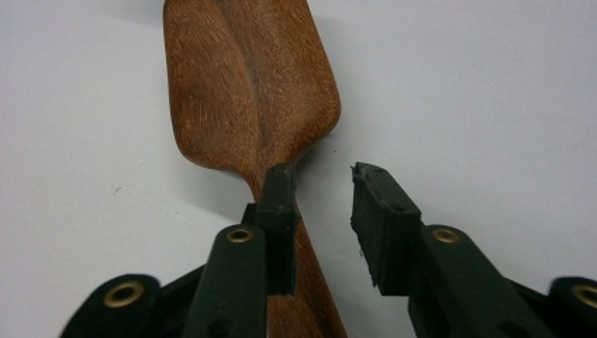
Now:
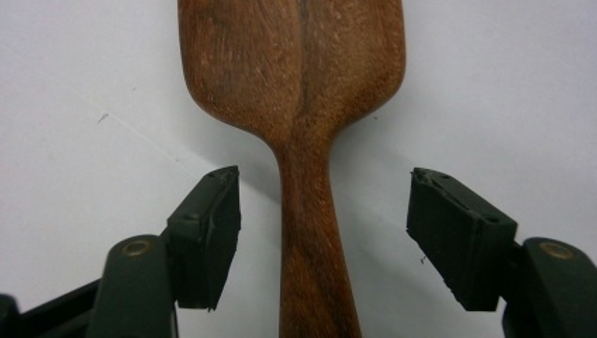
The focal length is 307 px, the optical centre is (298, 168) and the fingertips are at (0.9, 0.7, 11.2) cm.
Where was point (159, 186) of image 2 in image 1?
[162, 236]
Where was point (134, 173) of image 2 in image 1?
[142, 229]
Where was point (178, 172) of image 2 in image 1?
[177, 222]
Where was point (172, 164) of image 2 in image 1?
[173, 216]
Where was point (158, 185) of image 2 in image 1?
[161, 235]
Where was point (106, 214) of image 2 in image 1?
[118, 267]
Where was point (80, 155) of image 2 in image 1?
[99, 222]
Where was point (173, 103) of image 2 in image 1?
[172, 170]
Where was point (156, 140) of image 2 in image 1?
[159, 200]
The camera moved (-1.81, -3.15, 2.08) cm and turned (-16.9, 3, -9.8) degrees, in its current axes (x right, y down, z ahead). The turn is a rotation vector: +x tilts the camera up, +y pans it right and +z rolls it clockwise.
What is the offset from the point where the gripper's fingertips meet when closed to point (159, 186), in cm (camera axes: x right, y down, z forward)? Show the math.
In image 1: (162, 236)
Lens distortion: small
Without the rotation = (162, 236) rotated by (16.9, -3, 9.8) degrees = (142, 119)
Parallax in y = 119 − 186 = -67 px
Pixels from centre = 119 − 168 = -49 px
Depth = (focal length × move down − pixels from centre × move ahead) ÷ parallax = (307 × (-3.15) − (-49) × 2.08) ÷ (-67) = (-967.05 − (-101.92)) ÷ (-67) = -865.13 ÷ (-67) = 12.9 cm
Right of the camera = (x − centre x) × depth ÷ focal length = (159 − 298) × 12.9 ÷ 307 = -5.8 cm
Down from the camera = (y − centre y) × depth ÷ focal length = (186 − 168) × 12.9 ÷ 307 = 0.8 cm
From the fingertips = (right, down, depth) − fingertips = (-5.8, 0.8, 12.9) − (0.9, 0.7, 11.2) = (-6.7, 0.1, 1.7) cm
If I closed now, would that point be between the fingertips? no
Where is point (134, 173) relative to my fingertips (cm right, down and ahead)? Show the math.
In image 1: (142, 229)
Lens distortion: small
Without the rotation = (142, 229) rotated by (16.9, -3, 9.8) degrees = (121, 109)
Parallax in y = 109 − 173 = -64 px
Pixels from centre = 109 − 168 = -59 px
Depth = (focal length × move down − pixels from centre × move ahead) ÷ parallax = (307 × (-3.15) − (-59) × 2.08) ÷ (-64) = (-967.05 − (-122.72)) ÷ (-64) = -844.33 ÷ (-64) = 13.2 cm
Right of the camera = (x − centre x) × depth ÷ focal length = (134 − 298) × 13.2 ÷ 307 = -7.1 cm
Down from the camera = (y − centre y) × depth ÷ focal length = (173 − 168) × 13.2 ÷ 307 = 0.2 cm
From the fingertips = (right, down, depth) − fingertips = (-7.1, 0.2, 13.2) − (0.9, 0.7, 11.2) = (-8.0, -0.5, 2.0) cm
If I closed now, would that point be between the fingertips? no
